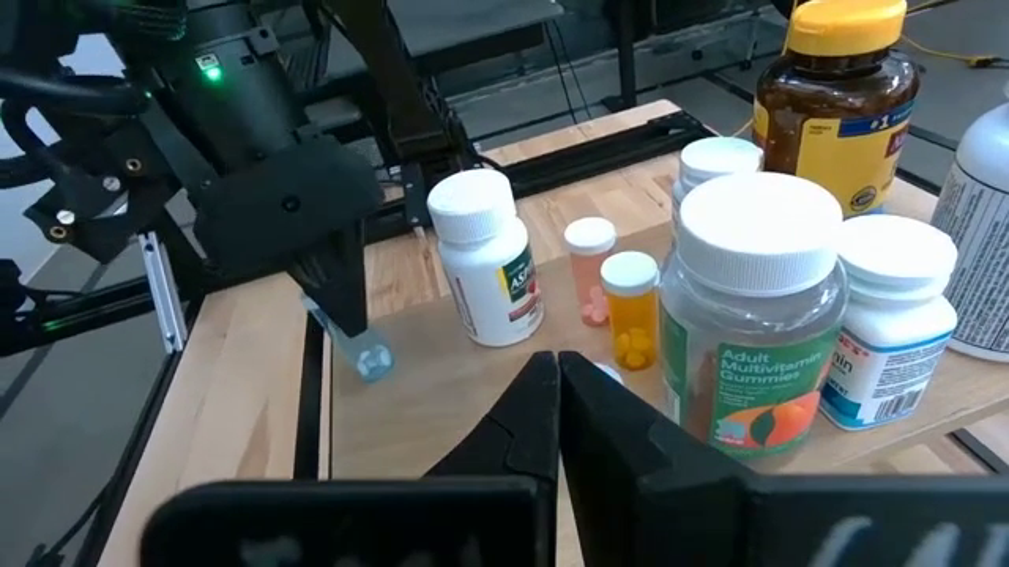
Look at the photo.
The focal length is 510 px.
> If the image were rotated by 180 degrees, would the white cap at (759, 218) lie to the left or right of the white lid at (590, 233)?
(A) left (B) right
A
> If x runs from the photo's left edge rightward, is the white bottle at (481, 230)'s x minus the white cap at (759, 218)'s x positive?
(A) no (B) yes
A
